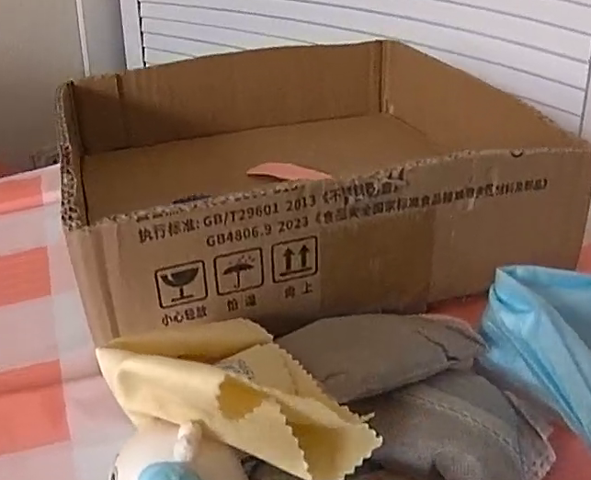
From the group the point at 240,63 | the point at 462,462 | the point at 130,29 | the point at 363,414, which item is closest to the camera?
the point at 462,462

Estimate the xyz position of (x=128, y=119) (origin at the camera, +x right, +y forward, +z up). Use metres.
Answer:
(-0.119, 0.486, 0.091)

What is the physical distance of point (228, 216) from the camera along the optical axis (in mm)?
268

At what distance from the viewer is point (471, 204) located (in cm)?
30.8

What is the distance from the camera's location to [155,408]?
19.5 centimetres

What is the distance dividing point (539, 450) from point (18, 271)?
29.4 centimetres

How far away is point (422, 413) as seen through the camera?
9.68 inches

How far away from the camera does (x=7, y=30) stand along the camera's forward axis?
94.4 cm

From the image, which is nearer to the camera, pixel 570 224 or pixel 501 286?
pixel 501 286

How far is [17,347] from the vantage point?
314 mm

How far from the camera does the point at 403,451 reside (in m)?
0.24

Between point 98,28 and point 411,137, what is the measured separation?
713 millimetres

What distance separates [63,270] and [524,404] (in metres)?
0.26

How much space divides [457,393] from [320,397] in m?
0.06

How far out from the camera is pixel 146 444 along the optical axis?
196 mm

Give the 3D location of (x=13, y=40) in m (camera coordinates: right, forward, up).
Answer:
(-0.416, 0.956, 0.320)

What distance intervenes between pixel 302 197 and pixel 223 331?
6.2cm

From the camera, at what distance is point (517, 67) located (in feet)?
1.98

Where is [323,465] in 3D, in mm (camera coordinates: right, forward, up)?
(9, 207, -70)

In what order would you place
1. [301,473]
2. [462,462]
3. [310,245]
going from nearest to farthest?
[301,473] < [462,462] < [310,245]

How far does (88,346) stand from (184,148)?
0.21 meters

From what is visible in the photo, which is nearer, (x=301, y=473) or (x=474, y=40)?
(x=301, y=473)

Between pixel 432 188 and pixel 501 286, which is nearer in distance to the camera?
pixel 501 286
